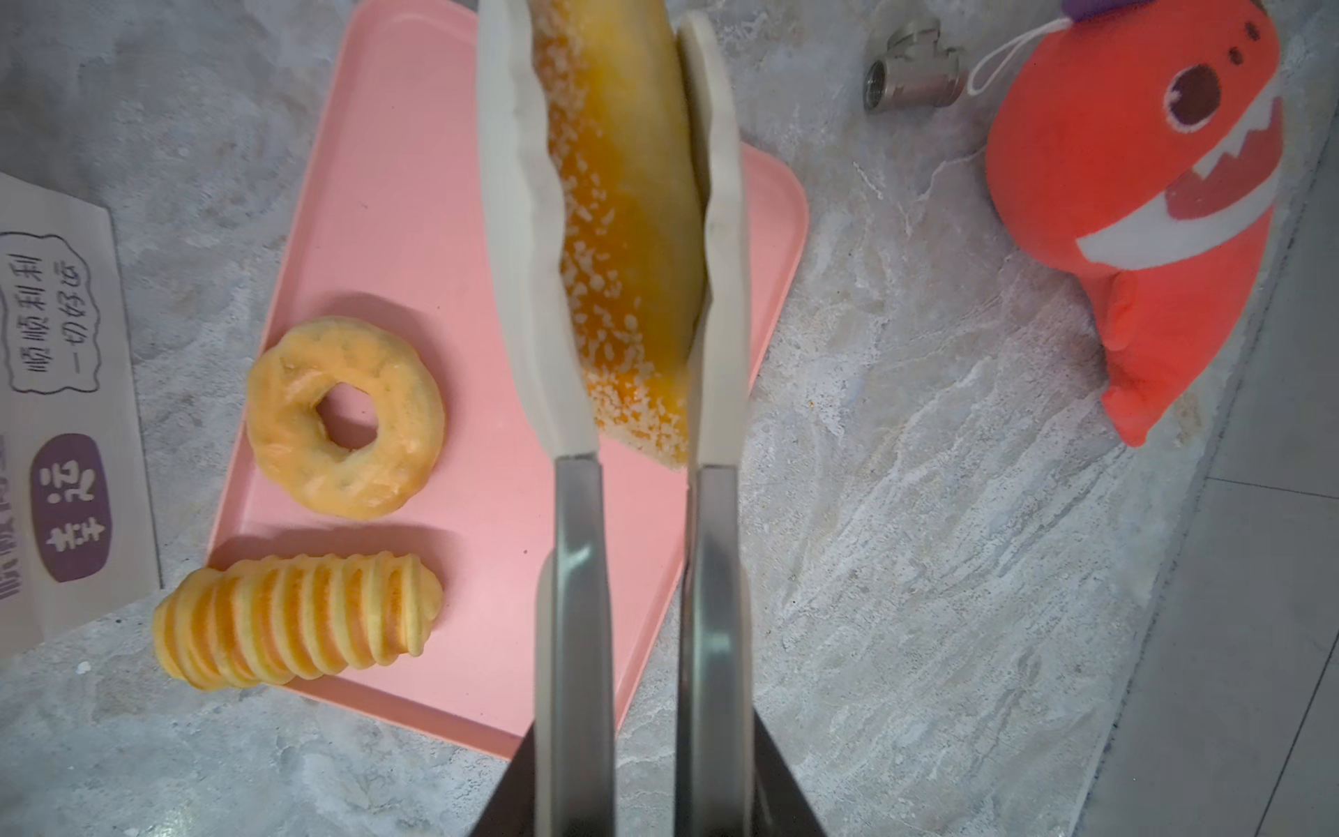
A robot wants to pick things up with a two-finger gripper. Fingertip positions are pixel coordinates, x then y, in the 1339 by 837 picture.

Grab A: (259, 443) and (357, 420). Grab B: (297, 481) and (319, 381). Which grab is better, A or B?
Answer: A

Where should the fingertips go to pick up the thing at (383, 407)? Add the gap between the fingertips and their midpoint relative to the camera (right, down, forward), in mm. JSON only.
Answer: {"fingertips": [[365, 423], [387, 530]], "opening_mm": 62, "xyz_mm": [-161, 14, 283]}

